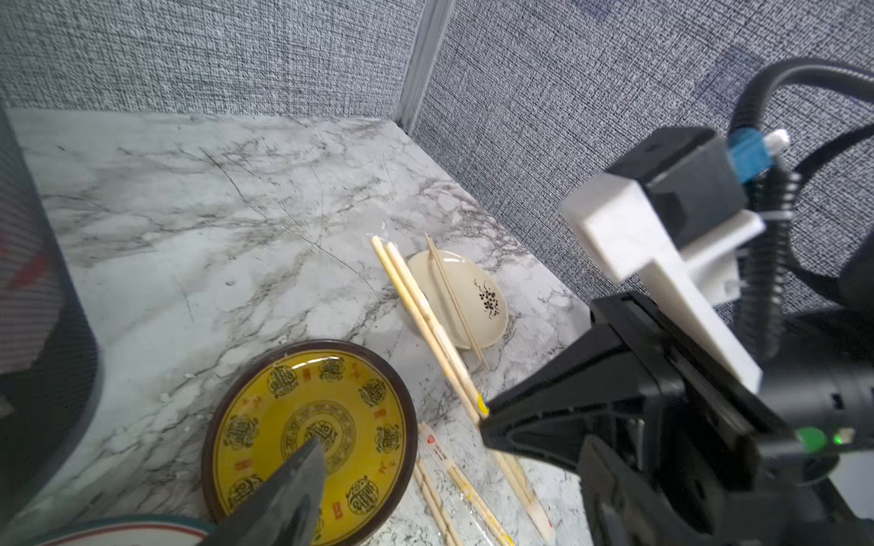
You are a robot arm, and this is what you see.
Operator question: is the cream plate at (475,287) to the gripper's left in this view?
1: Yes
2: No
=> 2
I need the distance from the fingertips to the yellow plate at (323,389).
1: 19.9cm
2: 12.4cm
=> 1
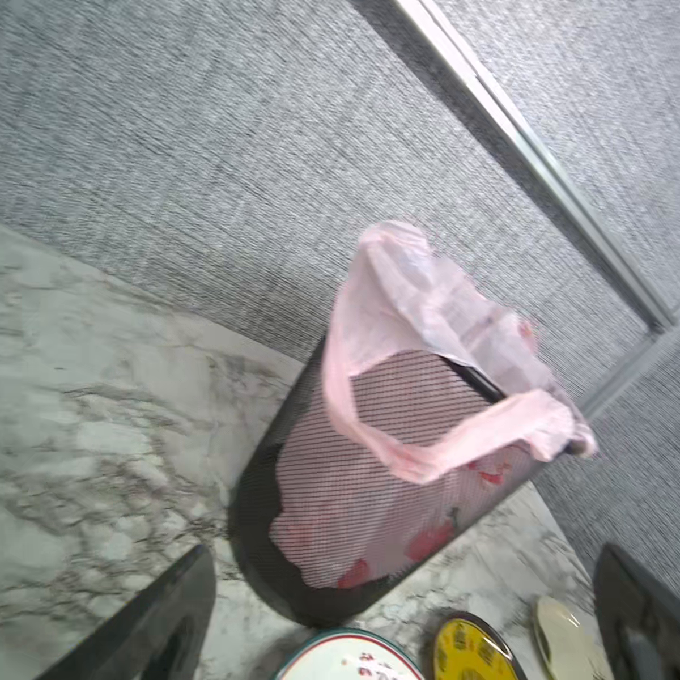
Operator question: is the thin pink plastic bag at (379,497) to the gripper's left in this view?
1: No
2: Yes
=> 2
